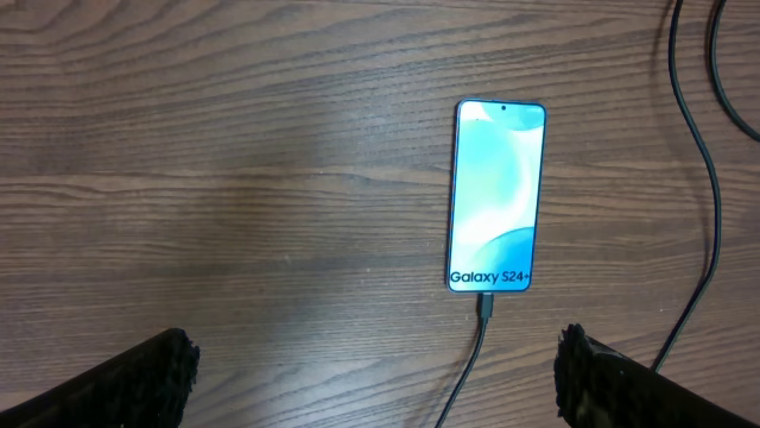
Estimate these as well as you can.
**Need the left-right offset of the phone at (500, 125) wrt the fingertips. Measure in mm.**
96 millimetres to the right

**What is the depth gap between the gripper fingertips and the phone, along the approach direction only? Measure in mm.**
About 238 millimetres

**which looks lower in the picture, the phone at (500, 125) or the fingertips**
The fingertips

